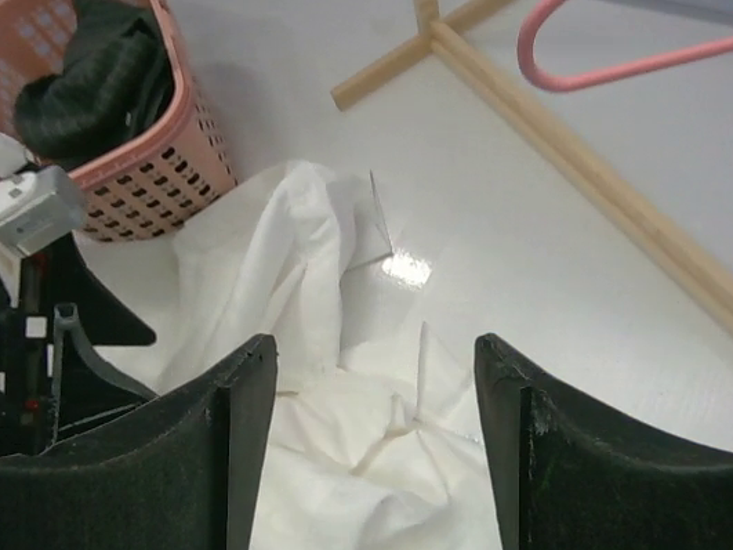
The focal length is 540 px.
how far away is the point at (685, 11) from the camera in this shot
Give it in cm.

59.3 centimeters.

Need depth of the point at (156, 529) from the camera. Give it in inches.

2.7 inches.

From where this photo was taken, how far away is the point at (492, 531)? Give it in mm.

402 millimeters.

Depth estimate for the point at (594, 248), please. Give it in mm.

502 millimeters.

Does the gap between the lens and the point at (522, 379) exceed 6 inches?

No.

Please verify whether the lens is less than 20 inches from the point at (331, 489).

Yes.

